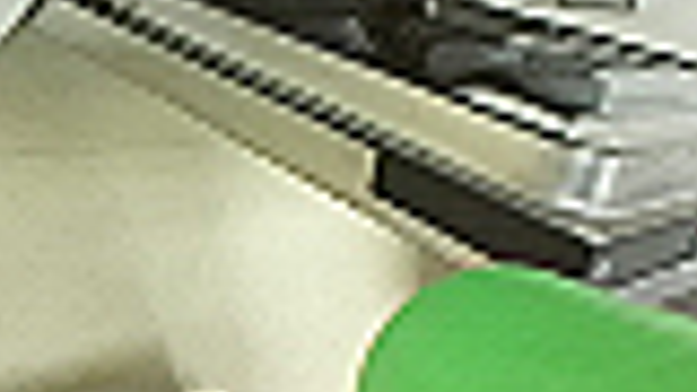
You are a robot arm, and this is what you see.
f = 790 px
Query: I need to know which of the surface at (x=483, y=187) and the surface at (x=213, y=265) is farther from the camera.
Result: The surface at (x=213, y=265) is more distant.
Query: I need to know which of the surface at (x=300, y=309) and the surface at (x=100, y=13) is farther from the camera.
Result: The surface at (x=300, y=309) is more distant.
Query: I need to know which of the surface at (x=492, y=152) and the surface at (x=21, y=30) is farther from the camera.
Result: The surface at (x=21, y=30) is more distant.
